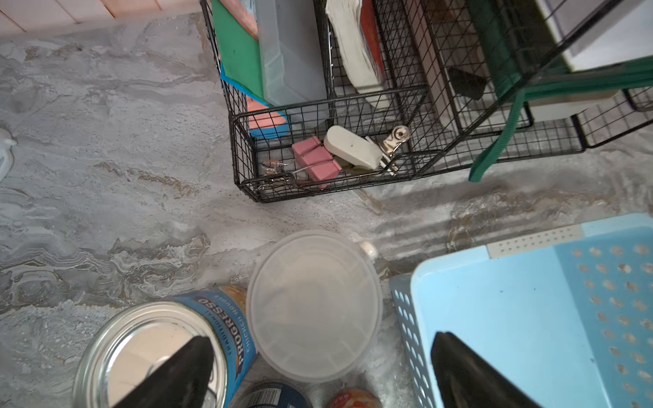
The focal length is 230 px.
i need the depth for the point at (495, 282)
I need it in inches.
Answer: 10.0 inches.
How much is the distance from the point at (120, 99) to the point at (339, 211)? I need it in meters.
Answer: 0.295 meters.
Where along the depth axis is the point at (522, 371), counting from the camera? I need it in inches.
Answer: 9.3 inches.
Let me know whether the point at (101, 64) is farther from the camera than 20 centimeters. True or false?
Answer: True.
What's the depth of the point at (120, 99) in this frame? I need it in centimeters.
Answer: 28.2 centimeters.
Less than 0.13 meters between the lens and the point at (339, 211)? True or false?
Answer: False.
